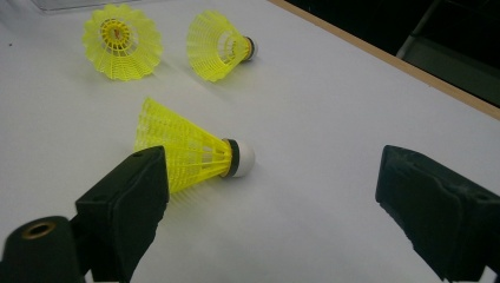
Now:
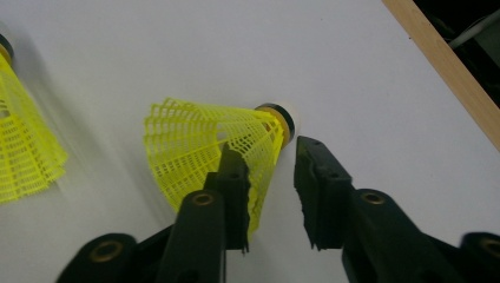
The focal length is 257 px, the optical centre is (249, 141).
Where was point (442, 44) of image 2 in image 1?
[344, 31]
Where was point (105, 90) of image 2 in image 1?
[164, 49]
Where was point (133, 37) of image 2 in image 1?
[170, 33]
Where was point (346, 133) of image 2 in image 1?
[288, 58]
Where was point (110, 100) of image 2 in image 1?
[167, 52]
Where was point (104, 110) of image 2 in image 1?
[165, 54]
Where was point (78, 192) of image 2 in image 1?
[164, 77]
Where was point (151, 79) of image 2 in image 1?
[183, 45]
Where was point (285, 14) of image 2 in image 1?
[241, 22]
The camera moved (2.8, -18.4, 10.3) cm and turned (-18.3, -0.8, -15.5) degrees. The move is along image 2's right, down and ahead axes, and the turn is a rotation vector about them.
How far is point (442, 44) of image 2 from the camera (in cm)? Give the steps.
Match in image 1: (344, 31)
Lens distortion: small
With the camera's turn undone = (344, 31) rotated by (18.3, 0.8, 15.5) degrees = (412, -46)
Parallax in y = -46 - 44 = -90 px
Pixels from centre = -46 - 141 = -187 px
Depth = (focal length × move down - pixels from centre × move ahead) / parallax = (257 × (-18.4) - (-187) × 10.3) / (-90) = (-4728.8 - (-1926.1)) / (-90) = -2802.7 / (-90) = 31.1 cm
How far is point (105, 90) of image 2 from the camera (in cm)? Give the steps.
Match in image 1: (164, 49)
Lens distortion: small
With the camera's turn undone = (164, 49) rotated by (18.3, 0.8, 15.5) degrees = (196, -83)
Parallax in y = -83 - 90 = -173 px
Pixels from centre = -83 - 141 = -224 px
Depth = (focal length × move down - pixels from centre × move ahead) / parallax = (257 × (-18.4) - (-224) × 10.3) / (-173) = (-4728.8 - (-2307.2)) / (-173) = -2421.6 / (-173) = 14.0 cm
